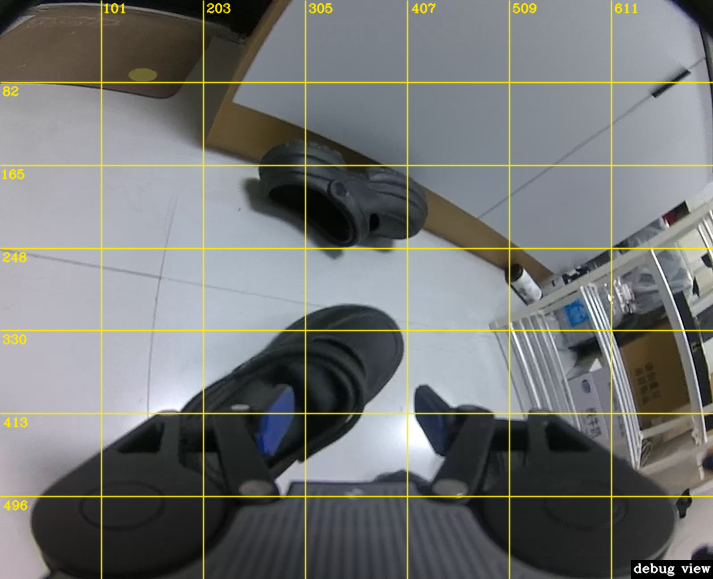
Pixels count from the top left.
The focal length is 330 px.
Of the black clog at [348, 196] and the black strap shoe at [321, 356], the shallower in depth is the black strap shoe.
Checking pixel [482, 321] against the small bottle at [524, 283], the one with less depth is pixel [482, 321].
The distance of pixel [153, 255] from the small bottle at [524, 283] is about 81.1 centimeters.
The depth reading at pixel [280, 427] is 11.6 centimeters.
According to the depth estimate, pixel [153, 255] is 29.3 centimeters from the camera.
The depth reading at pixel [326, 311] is 34.2 centimeters.
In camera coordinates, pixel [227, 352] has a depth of 30.6 centimeters.
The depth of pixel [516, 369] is 64.6 centimeters.
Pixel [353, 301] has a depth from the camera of 43.7 centimeters.
